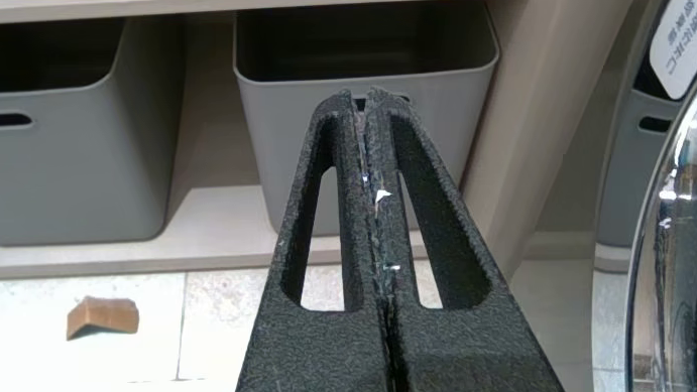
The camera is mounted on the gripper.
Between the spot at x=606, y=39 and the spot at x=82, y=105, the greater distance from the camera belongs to the spot at x=82, y=105.
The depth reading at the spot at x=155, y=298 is 83.8 cm.
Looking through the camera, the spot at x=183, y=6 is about 50.9 cm away.
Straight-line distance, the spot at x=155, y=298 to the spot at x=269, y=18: 39.8 cm.
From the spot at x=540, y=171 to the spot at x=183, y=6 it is 36.1 cm.
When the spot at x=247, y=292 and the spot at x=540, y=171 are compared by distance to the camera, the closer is the spot at x=540, y=171.
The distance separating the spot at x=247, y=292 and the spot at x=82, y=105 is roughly 34.1 cm.
